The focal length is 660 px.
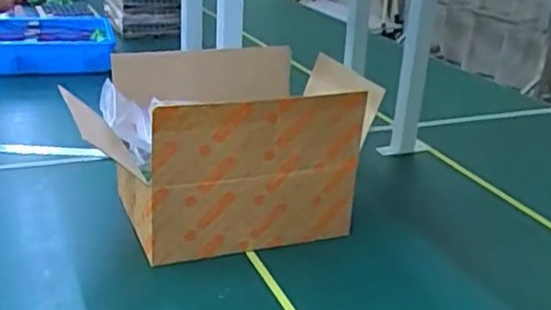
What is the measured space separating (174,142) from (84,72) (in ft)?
2.71

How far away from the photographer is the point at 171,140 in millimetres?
715

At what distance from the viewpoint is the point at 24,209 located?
0.91m

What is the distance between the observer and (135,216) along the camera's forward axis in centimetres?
83.6

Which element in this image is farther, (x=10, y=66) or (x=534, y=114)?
(x=10, y=66)

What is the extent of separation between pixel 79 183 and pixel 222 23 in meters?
0.61

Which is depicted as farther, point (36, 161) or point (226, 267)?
point (36, 161)

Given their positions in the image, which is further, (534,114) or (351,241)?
(534,114)

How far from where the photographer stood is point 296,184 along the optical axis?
80.4 cm

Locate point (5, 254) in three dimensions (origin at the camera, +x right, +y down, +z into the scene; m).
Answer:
(-0.337, 0.124, 0.808)

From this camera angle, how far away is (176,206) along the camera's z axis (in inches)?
29.91

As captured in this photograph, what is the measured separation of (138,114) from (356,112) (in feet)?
0.93

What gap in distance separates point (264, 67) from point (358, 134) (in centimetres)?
23.2

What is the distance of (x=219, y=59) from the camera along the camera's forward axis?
95.1 cm

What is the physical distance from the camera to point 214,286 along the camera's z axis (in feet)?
2.47

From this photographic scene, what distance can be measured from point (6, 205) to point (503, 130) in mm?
843

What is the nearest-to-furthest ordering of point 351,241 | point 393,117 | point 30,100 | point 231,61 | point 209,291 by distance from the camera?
point 209,291, point 351,241, point 231,61, point 393,117, point 30,100

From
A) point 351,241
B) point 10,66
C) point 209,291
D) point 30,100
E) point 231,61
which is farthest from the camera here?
point 10,66

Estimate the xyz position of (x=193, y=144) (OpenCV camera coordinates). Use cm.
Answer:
(-9.1, -1.2, 72.4)

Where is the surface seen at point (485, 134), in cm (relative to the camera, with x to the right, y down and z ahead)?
(37.9, -3.8, 121.6)

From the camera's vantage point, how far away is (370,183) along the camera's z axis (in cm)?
100.0

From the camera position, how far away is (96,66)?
4.790ft

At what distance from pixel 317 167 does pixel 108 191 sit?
1.082 ft
